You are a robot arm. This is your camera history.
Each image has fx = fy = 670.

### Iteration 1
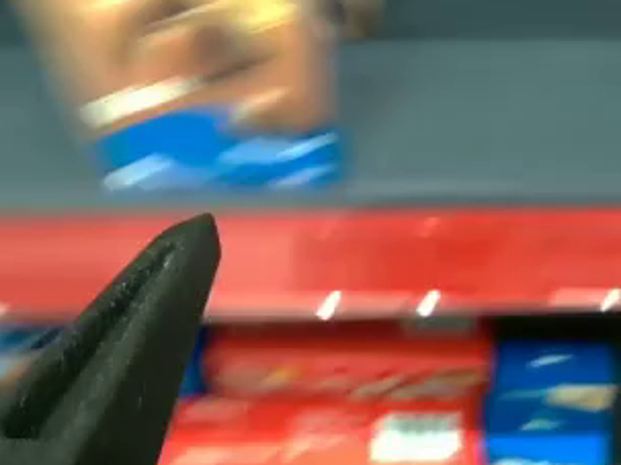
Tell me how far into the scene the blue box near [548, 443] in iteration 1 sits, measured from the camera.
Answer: 46.4 cm

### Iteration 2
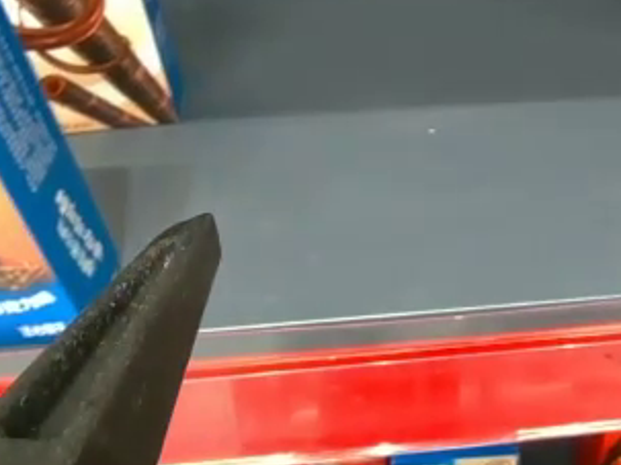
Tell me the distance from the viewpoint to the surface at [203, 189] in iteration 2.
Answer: 27.5 cm

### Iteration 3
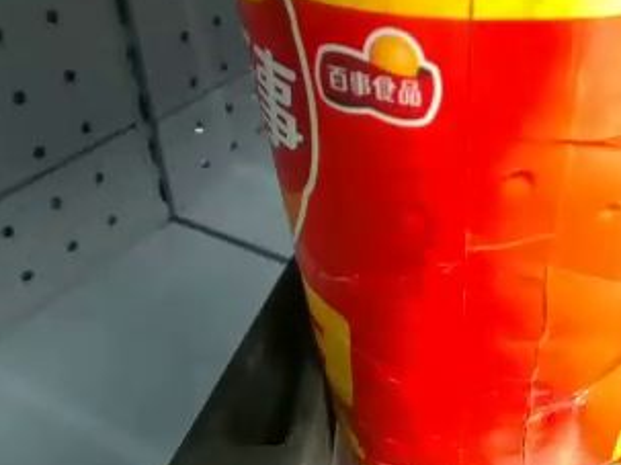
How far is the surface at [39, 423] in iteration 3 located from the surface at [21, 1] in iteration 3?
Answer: 16.1 cm
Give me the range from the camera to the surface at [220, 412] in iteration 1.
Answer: 49.1 cm
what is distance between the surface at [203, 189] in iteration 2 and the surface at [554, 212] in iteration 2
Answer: 13.6 cm
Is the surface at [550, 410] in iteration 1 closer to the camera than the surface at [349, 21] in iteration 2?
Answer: no
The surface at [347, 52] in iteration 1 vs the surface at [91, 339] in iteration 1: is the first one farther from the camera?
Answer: yes
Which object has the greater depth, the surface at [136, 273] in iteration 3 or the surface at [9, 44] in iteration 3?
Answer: the surface at [136, 273] in iteration 3
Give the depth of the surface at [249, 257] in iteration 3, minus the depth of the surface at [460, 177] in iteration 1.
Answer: 8.5 cm
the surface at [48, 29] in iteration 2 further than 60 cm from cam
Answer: no
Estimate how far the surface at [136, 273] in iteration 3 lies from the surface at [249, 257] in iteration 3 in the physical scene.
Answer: 5.4 cm
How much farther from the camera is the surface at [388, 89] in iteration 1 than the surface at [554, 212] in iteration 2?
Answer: 6.7 cm
